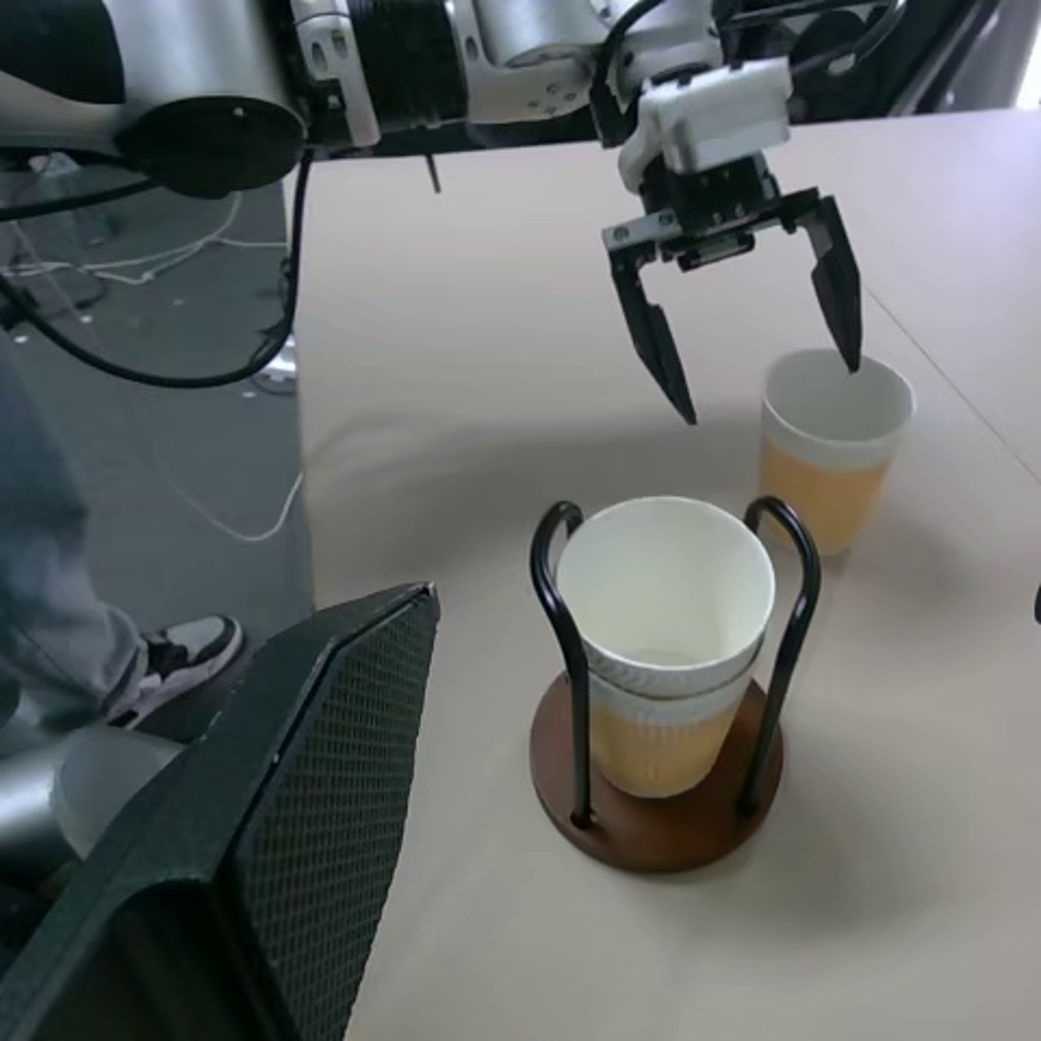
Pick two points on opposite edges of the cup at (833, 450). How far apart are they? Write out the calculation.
Real size ≈ 6.1 cm
Edges: (761, 420), (885, 472)
Size in the image = √((885 − 761)² + (472 − 420)²) = 134 px
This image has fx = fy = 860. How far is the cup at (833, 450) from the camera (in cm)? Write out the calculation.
Distance = focal length × real size ÷ size in the image = 860 × 6.1 ÷ 134 = 39.1 cm
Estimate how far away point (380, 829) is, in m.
0.082
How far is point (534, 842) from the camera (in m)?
0.326
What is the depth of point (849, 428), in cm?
42.9
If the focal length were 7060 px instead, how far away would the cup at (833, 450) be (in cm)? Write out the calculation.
Distance = focal length × real size ÷ size in the image = 7060 × 6.1 ÷ 134 = 321.4 cm
